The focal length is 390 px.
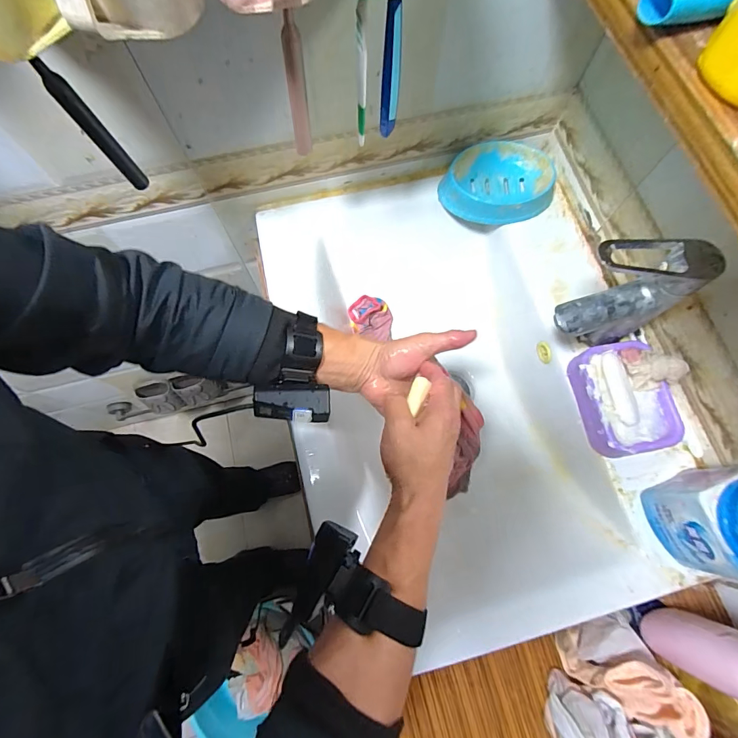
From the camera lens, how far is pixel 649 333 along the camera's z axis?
1.598 feet

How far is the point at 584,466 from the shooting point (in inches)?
20.69

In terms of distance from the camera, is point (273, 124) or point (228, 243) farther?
point (228, 243)

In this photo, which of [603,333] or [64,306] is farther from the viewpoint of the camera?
[603,333]

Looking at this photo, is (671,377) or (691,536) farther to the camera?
(671,377)

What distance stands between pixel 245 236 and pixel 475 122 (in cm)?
36.3

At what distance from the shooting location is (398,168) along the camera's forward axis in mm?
562

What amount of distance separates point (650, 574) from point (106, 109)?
0.738m

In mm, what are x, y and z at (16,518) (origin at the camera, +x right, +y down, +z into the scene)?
(-154, 65, 171)

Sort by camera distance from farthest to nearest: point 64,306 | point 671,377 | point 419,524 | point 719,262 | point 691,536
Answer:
point 671,377
point 691,536
point 719,262
point 419,524
point 64,306

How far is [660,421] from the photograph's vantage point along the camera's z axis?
44.3cm

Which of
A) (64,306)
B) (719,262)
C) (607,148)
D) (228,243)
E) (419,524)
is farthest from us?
(228,243)

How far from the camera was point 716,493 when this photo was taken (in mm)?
358

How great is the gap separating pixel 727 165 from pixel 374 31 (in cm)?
30.9

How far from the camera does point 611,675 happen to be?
1.357 ft

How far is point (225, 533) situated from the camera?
119.8 centimetres

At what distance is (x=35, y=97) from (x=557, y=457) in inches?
27.85

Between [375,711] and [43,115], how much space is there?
566 mm

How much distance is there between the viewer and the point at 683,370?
42.8 centimetres

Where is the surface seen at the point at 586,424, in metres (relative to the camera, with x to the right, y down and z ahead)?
(0.253, 0.065, 0.455)

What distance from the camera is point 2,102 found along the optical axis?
0.359 metres

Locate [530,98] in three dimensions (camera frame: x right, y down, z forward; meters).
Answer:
(0.209, -0.349, 0.507)

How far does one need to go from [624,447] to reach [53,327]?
51.8 cm
